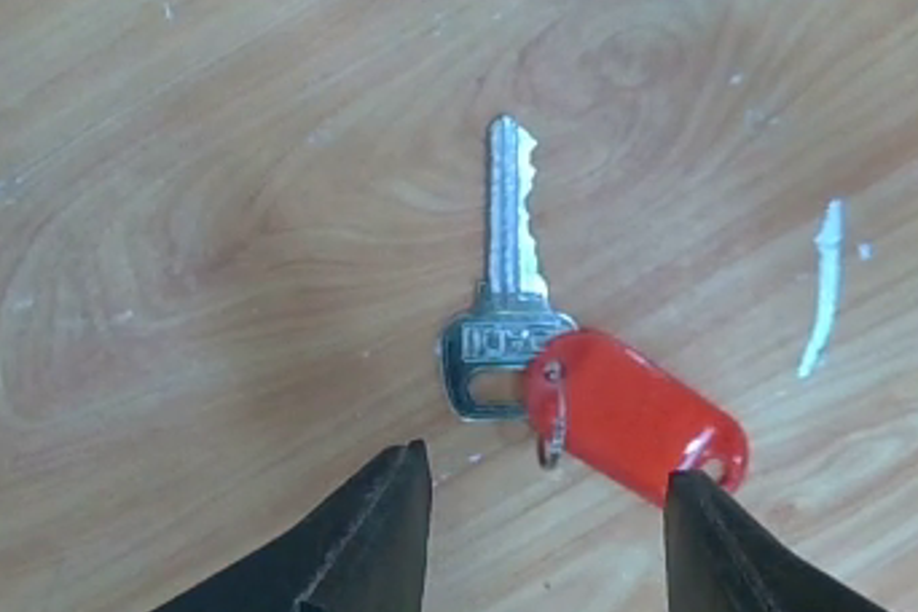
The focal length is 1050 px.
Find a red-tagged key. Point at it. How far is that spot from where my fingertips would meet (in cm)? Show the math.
Where the fingertips would meet: pixel (540, 486), depth ≈ 14.9 cm
Red-tagged key: pixel (602, 406), depth ≈ 18.2 cm
Ahead = object depth - fingertip depth = 18.2 - 14.9 = 3.3 cm
Right of the fingertips ≈ 1.1 cm
Down from the fingertips ≈ -1.0 cm
Straight-line distance = √(ahead² + right² + down²) = √(3.3² + 1.1² + (-1.0)²) = 3.6 cm
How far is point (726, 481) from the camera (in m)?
0.190
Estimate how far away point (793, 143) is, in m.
0.192
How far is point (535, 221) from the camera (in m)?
0.184
